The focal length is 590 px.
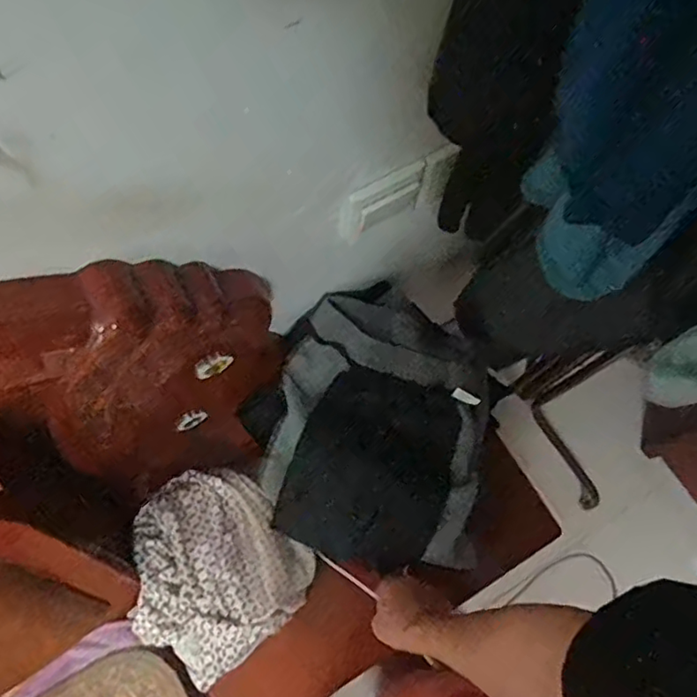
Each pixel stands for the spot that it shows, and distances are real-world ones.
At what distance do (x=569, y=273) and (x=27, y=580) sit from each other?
58.4 cm

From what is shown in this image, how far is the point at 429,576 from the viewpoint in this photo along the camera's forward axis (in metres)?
0.701

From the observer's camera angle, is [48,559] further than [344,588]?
No

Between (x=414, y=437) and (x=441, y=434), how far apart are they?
0.110ft

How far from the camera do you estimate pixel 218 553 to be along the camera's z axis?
667 mm

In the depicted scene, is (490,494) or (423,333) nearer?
(490,494)

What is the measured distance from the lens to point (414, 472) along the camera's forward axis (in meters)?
0.706

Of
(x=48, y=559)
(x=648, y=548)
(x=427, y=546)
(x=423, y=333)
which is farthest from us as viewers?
(x=648, y=548)

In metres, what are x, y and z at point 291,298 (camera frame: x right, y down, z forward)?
(-0.075, -0.066, 0.779)

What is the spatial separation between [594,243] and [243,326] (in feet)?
1.322

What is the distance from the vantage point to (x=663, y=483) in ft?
4.429

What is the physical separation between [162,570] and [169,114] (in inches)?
20.16

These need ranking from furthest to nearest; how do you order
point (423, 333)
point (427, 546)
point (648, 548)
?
point (648, 548)
point (423, 333)
point (427, 546)

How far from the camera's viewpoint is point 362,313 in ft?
2.446

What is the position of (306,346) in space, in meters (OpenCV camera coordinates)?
(-0.052, -0.003, 0.725)

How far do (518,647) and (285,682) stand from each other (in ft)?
1.278

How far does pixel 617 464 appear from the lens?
1.381 metres

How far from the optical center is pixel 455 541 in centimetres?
70.0

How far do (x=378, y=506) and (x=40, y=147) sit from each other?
0.585m

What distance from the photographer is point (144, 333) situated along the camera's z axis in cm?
45.6

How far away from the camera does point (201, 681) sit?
69.8cm

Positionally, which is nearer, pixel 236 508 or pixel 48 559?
pixel 48 559

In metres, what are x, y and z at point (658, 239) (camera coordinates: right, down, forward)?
(0.228, -0.080, 0.433)
